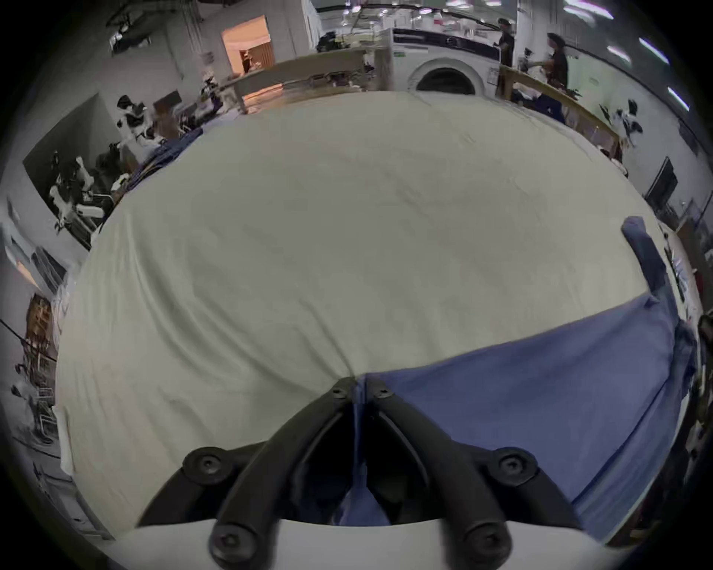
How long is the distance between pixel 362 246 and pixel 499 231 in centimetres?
12.4

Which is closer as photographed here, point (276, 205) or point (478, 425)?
point (478, 425)

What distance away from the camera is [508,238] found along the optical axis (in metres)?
0.153

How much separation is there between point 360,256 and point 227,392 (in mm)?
152

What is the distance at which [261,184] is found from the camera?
211 mm

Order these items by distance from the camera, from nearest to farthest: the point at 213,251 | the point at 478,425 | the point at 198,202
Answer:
the point at 478,425 < the point at 213,251 < the point at 198,202

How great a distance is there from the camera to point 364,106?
357mm

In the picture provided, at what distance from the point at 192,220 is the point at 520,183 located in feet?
1.304

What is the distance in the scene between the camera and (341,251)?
0.158 meters

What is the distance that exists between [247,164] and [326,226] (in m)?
0.201

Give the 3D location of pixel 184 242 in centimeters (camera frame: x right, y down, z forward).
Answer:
(-18.9, -4.7, 17.9)

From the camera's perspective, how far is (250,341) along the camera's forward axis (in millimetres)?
139

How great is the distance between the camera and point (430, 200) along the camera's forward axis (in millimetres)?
175

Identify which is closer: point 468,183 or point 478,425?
point 478,425

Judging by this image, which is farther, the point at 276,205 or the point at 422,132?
the point at 422,132

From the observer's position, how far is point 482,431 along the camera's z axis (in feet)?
0.372

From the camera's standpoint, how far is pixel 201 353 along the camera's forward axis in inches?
5.21

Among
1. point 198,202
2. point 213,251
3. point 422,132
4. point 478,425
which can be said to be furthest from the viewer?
point 422,132

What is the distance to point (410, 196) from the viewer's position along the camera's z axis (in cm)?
17.9

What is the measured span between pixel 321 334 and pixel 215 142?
0.555m

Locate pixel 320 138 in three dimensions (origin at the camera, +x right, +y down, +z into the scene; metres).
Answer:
(-0.054, -0.220, 0.265)

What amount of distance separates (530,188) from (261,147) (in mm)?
398

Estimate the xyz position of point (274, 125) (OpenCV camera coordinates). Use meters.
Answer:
(-0.175, -0.344, 0.346)
